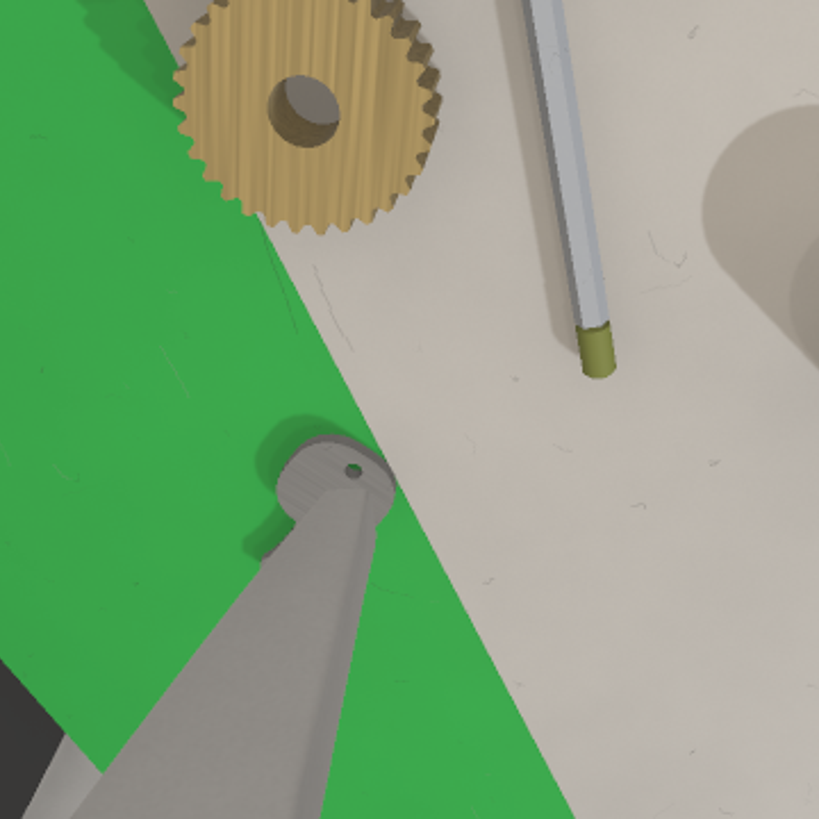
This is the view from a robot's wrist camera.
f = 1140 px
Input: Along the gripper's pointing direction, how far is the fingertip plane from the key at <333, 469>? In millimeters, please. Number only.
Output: 81
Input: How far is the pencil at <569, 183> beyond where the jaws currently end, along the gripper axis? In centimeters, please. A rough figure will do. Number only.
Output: 8
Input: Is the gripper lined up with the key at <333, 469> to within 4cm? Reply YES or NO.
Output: NO
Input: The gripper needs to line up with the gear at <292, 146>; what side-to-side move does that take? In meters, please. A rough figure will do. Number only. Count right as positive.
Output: -0.06
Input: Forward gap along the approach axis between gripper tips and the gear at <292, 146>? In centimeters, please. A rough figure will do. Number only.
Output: 7
